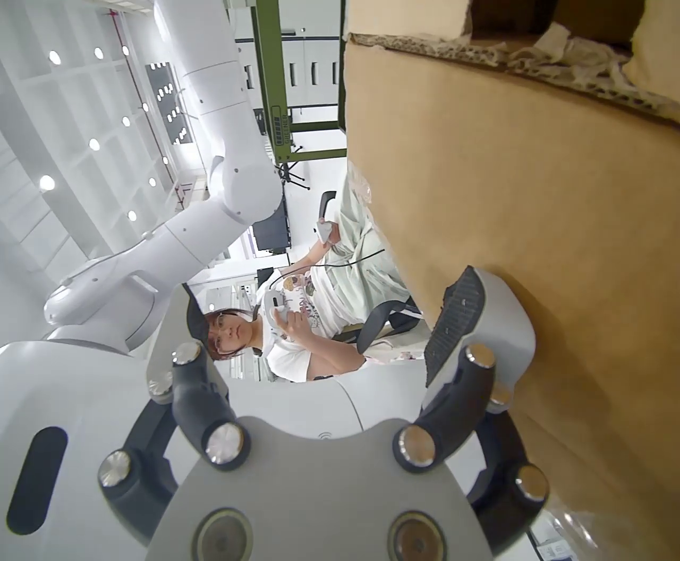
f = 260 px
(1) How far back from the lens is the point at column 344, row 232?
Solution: 27.7 in
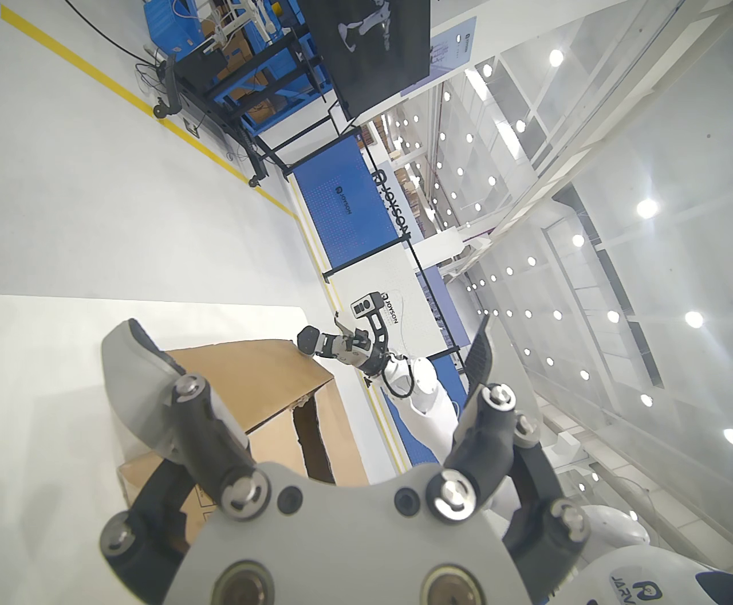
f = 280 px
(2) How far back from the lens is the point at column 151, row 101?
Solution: 61.1 in
